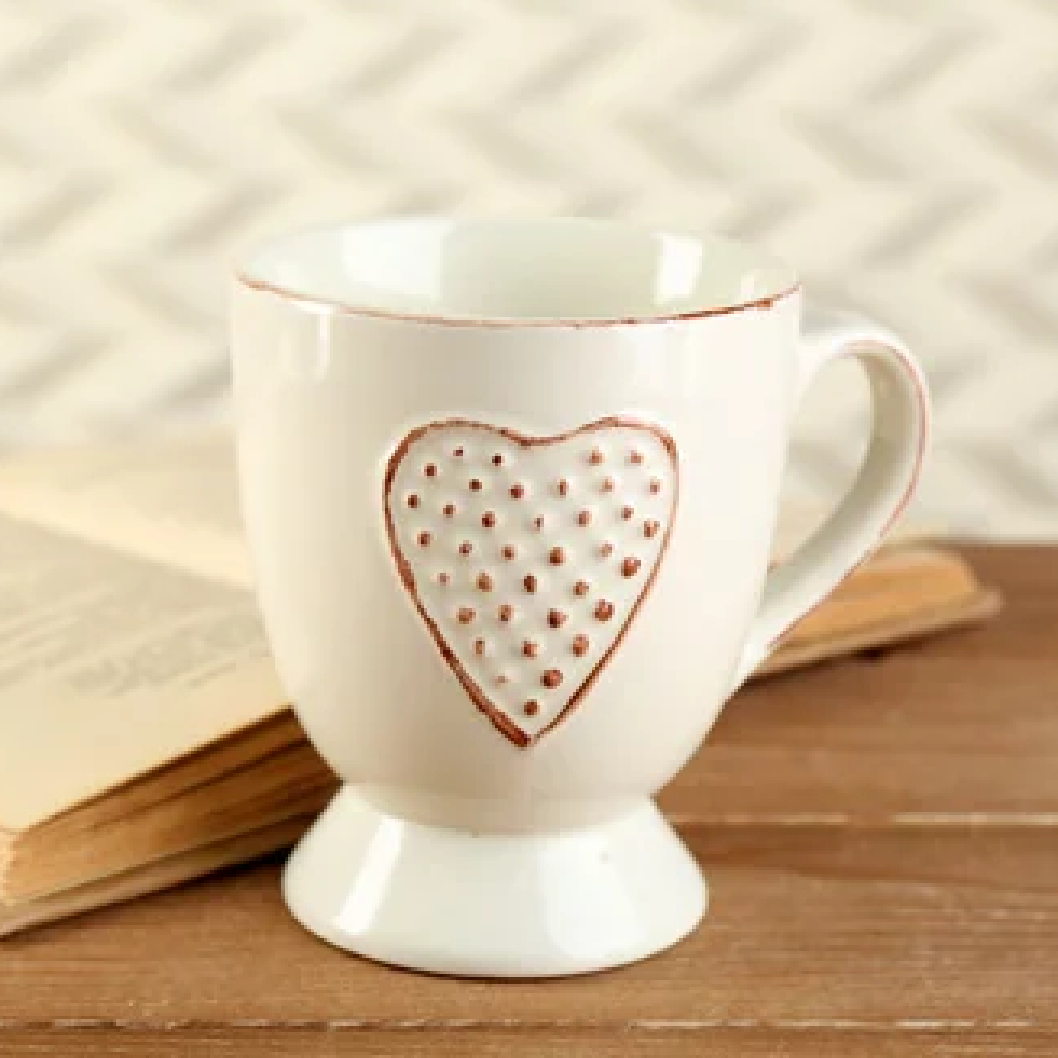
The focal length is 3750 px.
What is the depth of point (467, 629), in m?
0.58
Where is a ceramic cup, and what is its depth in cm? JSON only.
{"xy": [525, 561], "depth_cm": 57.5}
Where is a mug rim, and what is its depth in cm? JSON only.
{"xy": [506, 325], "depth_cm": 56.4}
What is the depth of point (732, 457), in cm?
58.3
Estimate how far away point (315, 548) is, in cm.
58.8
